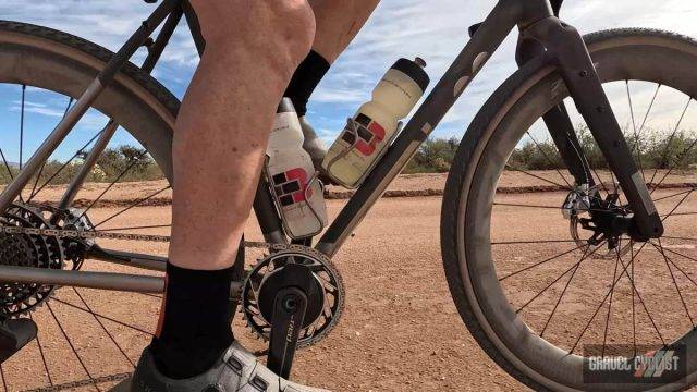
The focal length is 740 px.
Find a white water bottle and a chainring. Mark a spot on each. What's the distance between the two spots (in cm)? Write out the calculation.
White water bottle: at (294, 176), depth: about 111.0 cm
Chainring: at (322, 283), depth: about 110.2 cm
Difference across the image: about 16.5 cm
Depth difference = 111.0 - 110.2 = 0.8 cm
Distance = sqrt(difference across the image^2 + depth difference^2) = sqrt(16.5^2 + 0.8^2) = 16.5 cm
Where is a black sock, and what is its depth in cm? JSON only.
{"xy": [193, 321], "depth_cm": 95.0}
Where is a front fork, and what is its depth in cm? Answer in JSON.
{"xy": [592, 115], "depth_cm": 112.7}
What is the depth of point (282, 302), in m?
1.061
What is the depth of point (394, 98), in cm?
112.9
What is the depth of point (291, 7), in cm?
94.5
